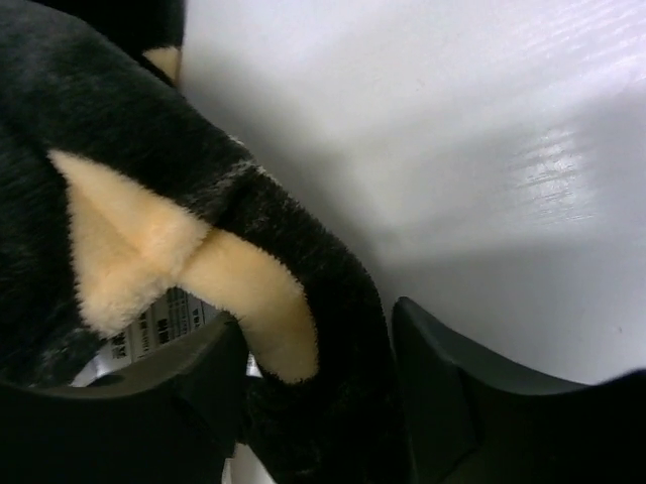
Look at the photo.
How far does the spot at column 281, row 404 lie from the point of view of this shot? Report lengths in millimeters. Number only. 139
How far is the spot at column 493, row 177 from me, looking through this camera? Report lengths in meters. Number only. 0.123
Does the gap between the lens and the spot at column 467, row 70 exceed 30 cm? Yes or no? No.
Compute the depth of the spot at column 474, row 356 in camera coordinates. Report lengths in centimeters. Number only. 8.8
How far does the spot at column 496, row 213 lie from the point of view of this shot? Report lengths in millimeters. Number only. 124
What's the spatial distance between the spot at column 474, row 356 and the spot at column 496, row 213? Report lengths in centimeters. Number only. 5.4
